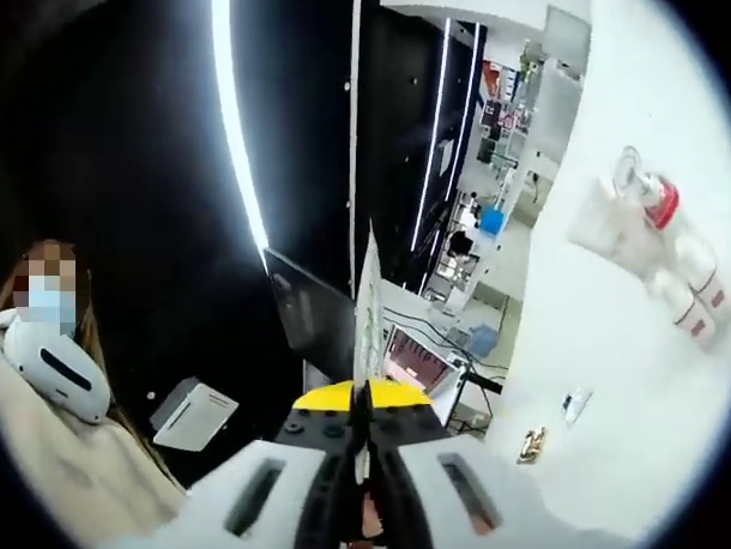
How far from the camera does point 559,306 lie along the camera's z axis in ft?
1.487

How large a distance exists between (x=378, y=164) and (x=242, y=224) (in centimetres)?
218.4

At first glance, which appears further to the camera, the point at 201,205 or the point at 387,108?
the point at 387,108

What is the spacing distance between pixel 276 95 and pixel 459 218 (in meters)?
4.747

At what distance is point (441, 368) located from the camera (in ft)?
2.159

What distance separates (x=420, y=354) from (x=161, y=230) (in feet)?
6.159

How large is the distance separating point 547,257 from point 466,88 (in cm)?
542.6

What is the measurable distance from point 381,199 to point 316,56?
2.480 meters

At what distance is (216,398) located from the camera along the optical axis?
211.0 centimetres

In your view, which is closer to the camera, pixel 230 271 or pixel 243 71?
pixel 243 71

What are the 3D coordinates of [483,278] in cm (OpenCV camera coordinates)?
(145.2, 5.7, 286.7)

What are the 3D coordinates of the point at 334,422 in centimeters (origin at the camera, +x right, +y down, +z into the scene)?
(-1.0, 5.1, 7.5)

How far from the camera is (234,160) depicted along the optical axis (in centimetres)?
139.7

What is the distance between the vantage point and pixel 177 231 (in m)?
1.512

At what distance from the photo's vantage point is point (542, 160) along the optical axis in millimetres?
1621

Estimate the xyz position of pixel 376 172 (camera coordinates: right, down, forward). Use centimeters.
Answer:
(16.8, -148.5, 344.5)

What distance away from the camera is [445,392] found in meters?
0.653

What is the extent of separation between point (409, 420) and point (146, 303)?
7.326 ft

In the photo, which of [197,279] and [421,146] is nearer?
[197,279]

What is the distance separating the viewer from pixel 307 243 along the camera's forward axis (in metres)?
2.987

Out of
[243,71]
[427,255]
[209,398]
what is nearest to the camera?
[243,71]

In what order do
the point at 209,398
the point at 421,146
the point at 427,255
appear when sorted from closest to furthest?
the point at 209,398, the point at 421,146, the point at 427,255

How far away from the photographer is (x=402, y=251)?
5324mm
